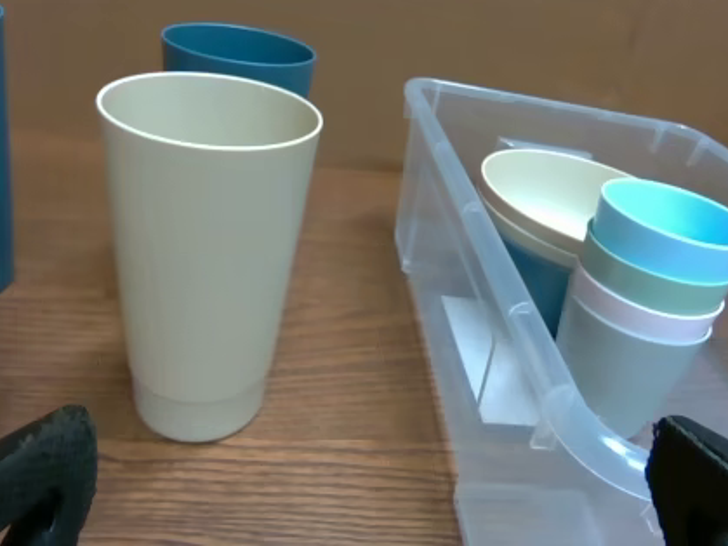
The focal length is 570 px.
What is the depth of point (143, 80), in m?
0.245
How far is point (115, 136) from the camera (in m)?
0.201
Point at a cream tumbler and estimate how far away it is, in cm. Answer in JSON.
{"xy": [179, 178], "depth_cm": 20.1}
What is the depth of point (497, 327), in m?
0.220
